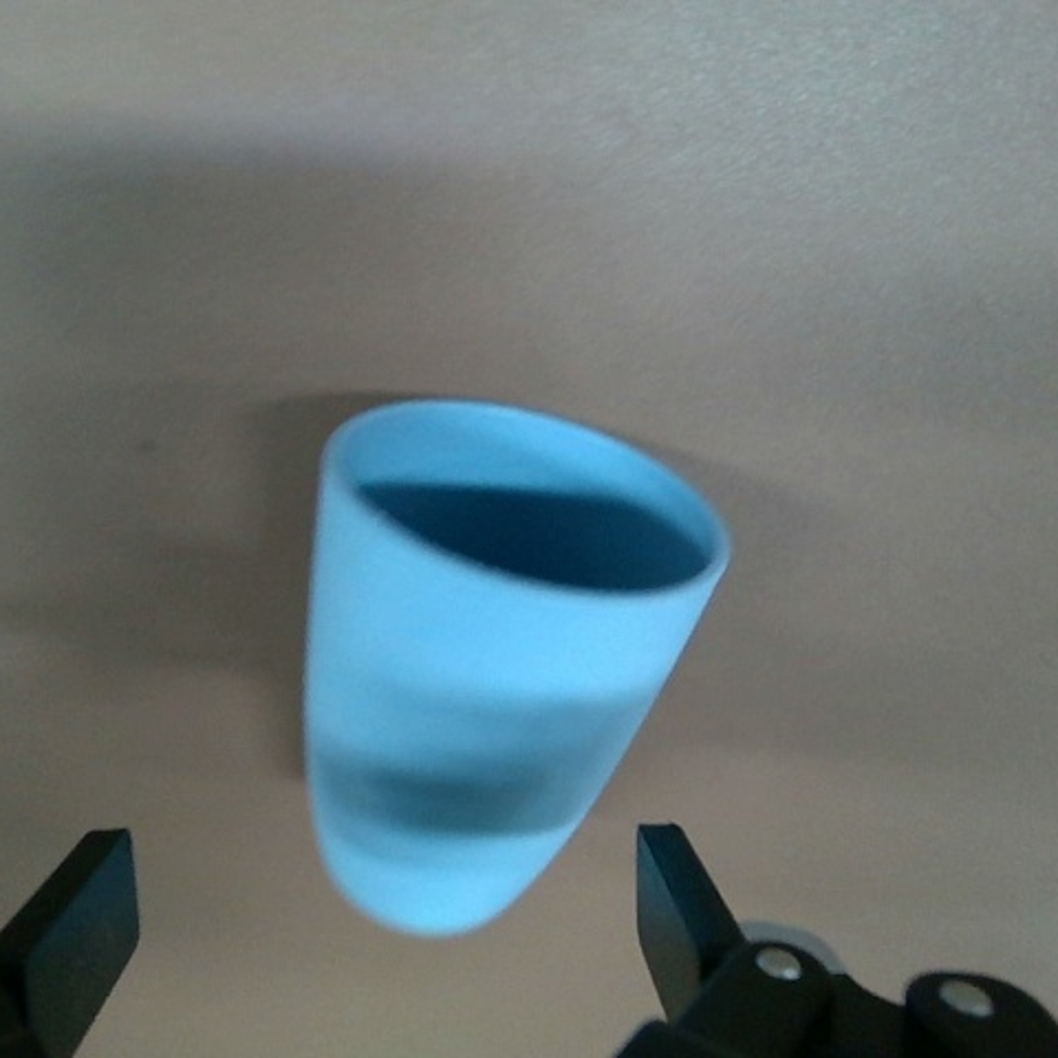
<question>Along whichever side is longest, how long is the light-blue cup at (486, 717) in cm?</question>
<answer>Roughly 12.4 cm at its longest.</answer>
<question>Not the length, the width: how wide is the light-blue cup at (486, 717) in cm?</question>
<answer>Approximately 7.5 cm.</answer>
